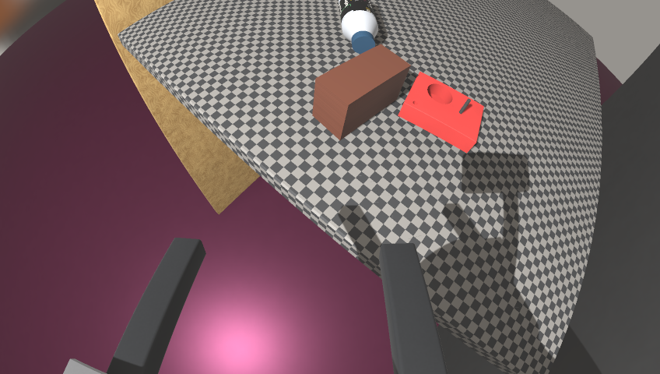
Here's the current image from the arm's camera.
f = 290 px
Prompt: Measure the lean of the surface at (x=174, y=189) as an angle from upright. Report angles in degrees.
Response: Around 90 degrees.

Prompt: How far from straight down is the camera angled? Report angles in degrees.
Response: Around 26 degrees.

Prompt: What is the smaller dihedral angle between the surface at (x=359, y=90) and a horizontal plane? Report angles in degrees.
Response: Around 1 degree.

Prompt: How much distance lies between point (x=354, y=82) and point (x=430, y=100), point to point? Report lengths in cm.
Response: Around 10.5 centimetres.

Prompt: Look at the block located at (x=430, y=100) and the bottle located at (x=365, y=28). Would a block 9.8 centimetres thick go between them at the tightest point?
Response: No.

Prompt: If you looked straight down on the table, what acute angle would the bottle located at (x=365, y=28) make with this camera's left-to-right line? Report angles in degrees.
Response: Around 88 degrees.

